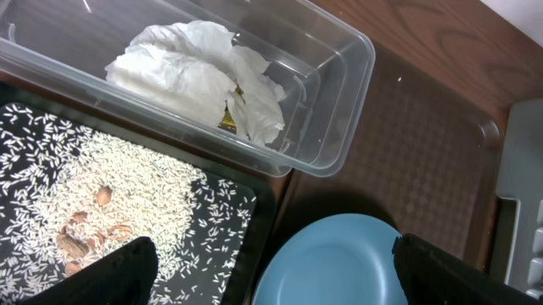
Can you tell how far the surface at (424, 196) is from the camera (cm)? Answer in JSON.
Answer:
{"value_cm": 37.5}
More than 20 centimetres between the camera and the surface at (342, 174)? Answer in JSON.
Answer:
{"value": true}
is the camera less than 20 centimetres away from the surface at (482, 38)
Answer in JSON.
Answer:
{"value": false}
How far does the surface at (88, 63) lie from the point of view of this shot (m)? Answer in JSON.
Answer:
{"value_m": 0.261}
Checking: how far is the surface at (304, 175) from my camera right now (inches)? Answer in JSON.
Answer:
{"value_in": 12.6}
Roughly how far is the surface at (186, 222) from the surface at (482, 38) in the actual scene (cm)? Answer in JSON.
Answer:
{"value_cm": 52.7}
